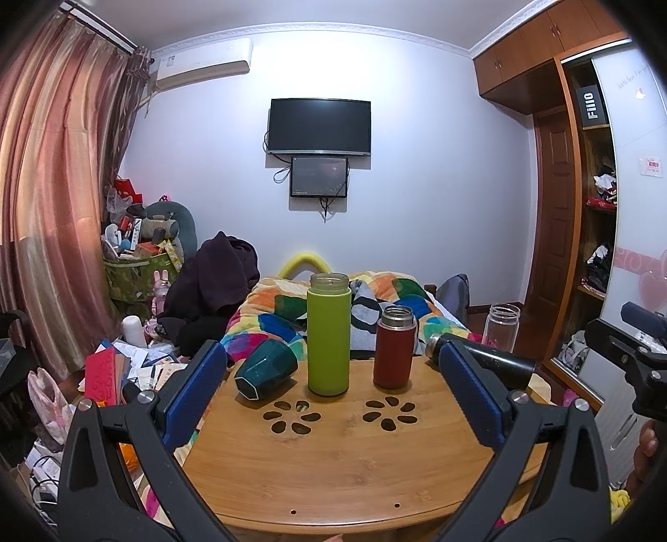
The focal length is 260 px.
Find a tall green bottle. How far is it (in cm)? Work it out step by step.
Location: (329, 294)
Endpoints: (307, 334), (349, 334)
Apparent span = 349 - 307 = 42 px
Real span ≈ 6.0 cm
Distance from the camera = focal length * real span / apparent span = 260 * 6.0 / 42 = 37.1 cm
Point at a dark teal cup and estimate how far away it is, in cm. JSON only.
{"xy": [272, 362], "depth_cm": 35.3}
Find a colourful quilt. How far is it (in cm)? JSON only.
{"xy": [272, 309], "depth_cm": 89.5}
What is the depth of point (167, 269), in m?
1.466
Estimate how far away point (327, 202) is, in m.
1.850
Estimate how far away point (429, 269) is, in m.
2.044
